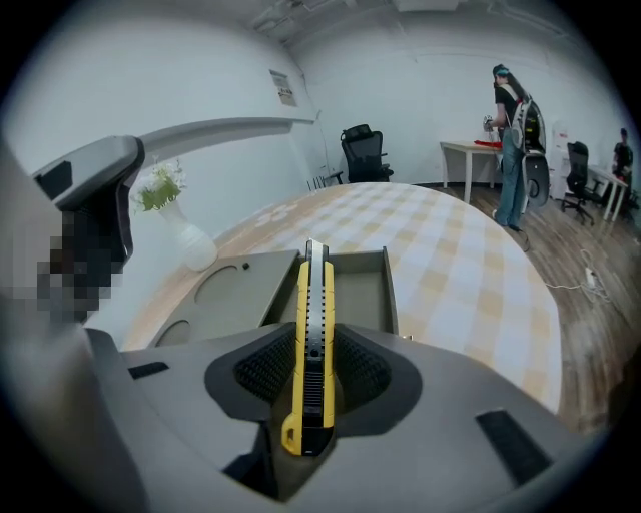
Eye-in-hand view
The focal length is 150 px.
If I'm looking through this camera, how far away is point (408,198)?

approximately 33.0 cm

Report the depth value at point (435,184).

approximately 209.8 cm

Tell me: point (357,146) or point (240,181), which is nearer the camera?

point (240,181)

